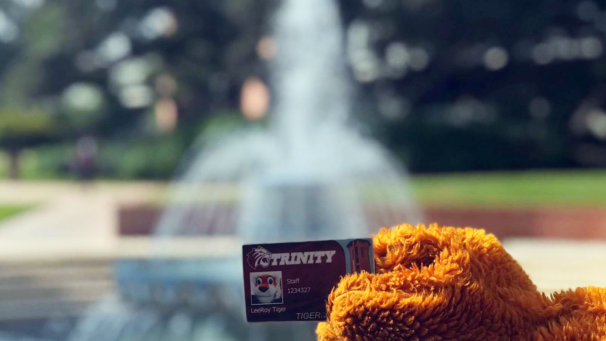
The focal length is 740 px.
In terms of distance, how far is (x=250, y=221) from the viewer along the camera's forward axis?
25.2 ft

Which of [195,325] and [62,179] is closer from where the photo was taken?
[195,325]

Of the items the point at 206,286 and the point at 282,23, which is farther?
the point at 282,23

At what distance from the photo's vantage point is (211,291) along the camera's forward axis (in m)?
6.45

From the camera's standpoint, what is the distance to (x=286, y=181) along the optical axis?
755 centimetres

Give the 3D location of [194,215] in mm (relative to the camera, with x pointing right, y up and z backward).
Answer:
(-1783, -740, -12101)

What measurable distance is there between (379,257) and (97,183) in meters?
19.8

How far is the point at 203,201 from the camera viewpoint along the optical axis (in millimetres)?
13045

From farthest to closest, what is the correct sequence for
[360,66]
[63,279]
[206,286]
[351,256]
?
[360,66]
[63,279]
[206,286]
[351,256]

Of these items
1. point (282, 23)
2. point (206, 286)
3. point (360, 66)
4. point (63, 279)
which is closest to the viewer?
point (206, 286)

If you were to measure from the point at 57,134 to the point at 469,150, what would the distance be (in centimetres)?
1264

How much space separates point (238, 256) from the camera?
7.62m

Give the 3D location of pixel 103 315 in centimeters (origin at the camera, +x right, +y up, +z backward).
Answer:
(-217, -158, -798)

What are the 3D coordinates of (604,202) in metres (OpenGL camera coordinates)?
(5.65, -0.59, -14.14)

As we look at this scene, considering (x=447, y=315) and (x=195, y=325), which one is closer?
(x=447, y=315)

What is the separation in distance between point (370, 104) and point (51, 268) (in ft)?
52.3

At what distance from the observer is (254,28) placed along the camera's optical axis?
70.6 ft

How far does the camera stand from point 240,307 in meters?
6.70

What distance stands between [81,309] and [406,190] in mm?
9519

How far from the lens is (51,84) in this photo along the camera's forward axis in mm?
25003

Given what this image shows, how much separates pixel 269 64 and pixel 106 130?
7.25 metres

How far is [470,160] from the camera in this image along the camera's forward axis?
22.3 metres

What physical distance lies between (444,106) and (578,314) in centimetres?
2299
